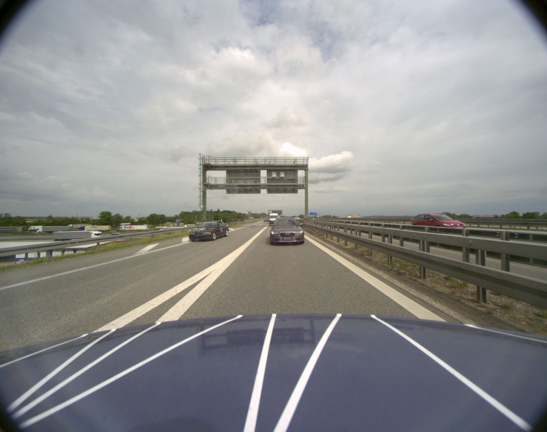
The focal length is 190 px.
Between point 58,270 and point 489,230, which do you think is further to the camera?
point 489,230

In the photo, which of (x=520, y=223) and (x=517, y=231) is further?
(x=520, y=223)

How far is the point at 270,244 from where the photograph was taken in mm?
10423

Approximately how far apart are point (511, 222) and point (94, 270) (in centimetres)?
2940

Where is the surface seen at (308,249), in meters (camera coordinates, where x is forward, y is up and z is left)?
(9.20, -1.52, -1.64)

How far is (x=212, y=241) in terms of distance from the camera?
1317cm

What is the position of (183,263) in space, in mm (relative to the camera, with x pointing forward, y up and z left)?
(7269, -1706, 3446)

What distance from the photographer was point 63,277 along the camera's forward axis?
6052mm

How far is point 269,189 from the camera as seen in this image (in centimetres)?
2960

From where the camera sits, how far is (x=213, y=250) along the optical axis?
9.97 meters

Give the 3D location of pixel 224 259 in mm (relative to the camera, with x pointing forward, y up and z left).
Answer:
(7620, -1640, 1979)

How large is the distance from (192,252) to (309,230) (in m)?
13.6

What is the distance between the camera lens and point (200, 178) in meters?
27.4

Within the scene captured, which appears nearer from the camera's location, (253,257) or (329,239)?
(253,257)

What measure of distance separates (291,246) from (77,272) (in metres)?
8.53

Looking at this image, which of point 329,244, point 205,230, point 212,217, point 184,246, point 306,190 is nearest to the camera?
point 329,244

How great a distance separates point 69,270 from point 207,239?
662cm

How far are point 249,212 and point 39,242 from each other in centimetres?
5597

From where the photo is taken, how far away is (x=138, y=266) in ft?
23.3

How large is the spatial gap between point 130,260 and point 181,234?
1355cm

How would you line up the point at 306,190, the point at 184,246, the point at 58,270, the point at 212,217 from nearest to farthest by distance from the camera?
the point at 58,270 < the point at 184,246 < the point at 306,190 < the point at 212,217

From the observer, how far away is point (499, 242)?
4.40 metres

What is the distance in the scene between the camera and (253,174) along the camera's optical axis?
29.6 metres
